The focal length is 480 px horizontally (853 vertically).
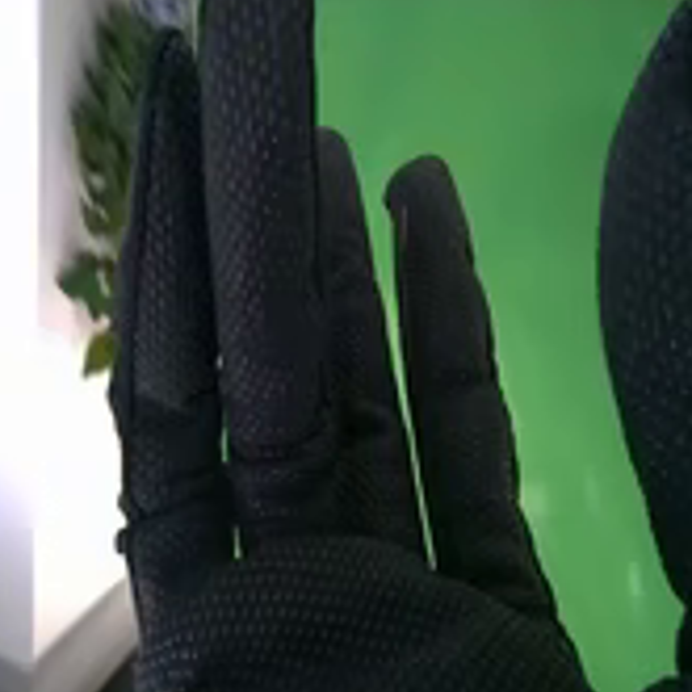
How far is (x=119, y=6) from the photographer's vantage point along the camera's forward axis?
2738mm

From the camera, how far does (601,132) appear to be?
101.9 centimetres

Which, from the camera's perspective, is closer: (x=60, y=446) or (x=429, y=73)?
(x=429, y=73)

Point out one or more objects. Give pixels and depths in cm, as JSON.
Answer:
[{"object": "leafy plant", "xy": [102, 153], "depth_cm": 260.4}]

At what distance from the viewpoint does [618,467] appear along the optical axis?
3.444ft

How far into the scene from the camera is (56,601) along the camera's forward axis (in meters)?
2.77

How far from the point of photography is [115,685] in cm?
323.8

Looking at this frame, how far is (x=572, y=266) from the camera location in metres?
1.05

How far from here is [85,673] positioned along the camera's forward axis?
118.91 inches

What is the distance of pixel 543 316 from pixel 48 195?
2.50 meters

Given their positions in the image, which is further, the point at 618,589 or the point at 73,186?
the point at 73,186

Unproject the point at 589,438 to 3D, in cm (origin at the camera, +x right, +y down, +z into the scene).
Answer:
(53.7, 11.4, 105.8)

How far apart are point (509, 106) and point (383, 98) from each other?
0.939ft

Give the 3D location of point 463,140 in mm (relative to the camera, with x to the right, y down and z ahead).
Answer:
(269, -266, 1088)

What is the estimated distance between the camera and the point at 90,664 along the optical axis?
120.31 inches

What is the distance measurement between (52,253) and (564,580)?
2592mm

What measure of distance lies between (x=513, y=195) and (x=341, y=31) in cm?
46.2
